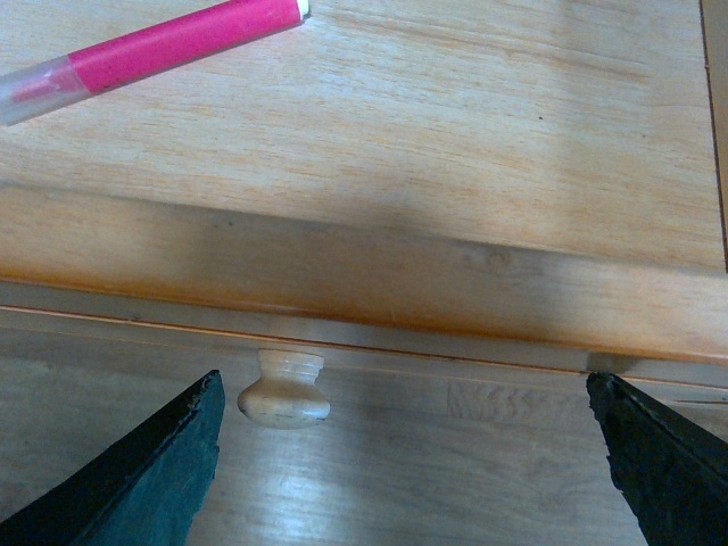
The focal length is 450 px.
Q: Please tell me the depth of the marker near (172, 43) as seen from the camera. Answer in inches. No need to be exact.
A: 6
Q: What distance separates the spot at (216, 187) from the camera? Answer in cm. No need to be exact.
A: 15
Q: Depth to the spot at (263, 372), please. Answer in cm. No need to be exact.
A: 9
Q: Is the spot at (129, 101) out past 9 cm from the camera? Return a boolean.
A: true
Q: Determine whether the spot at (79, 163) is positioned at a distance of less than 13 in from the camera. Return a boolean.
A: true
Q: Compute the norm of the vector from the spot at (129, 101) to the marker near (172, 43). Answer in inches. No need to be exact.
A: 1
